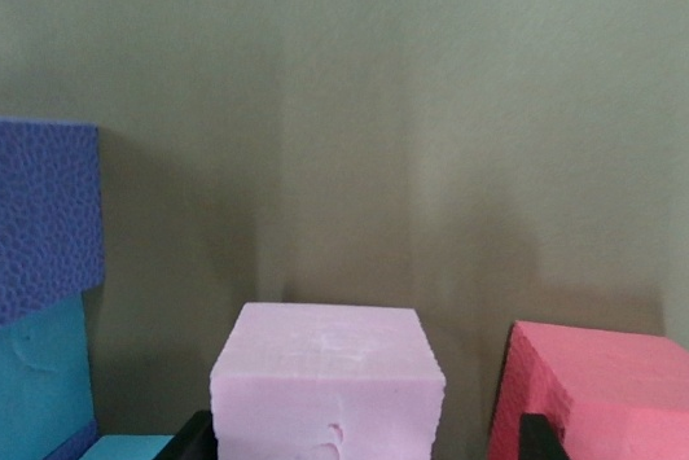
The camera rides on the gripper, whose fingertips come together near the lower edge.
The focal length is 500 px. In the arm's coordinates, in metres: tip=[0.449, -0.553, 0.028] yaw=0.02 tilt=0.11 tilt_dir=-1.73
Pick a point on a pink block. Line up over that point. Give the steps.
Pink block: pixel (329, 433)
Spot straight below the gripper: (371, 441)
Offset right in the picture ~ -0.009 m
Offset up in the picture ~ 0.021 m
Picture right, in the arm's axes = (cos(yaw), sin(yaw)) = (cos(0.02), sin(0.02)) = (1.000, 0.020)
Picture up, in the arm's axes = (-sin(yaw), cos(yaw)) = (-0.020, 1.000)
Move = offset right * picture right + offset up * picture up = -0.009 * (1.000, 0.020) + 0.021 * (-0.020, 1.000) = (-0.009, 0.021) m
Goal = tip + move = (0.449, -0.553) + (-0.009, 0.021) = (0.440, -0.532) m
Length of the move = sqrt((-0.009)**2 + 0.021**2) = 0.023 m
Lined up before the move (within 0.02 m)? 0.023 >= 0.02, so no
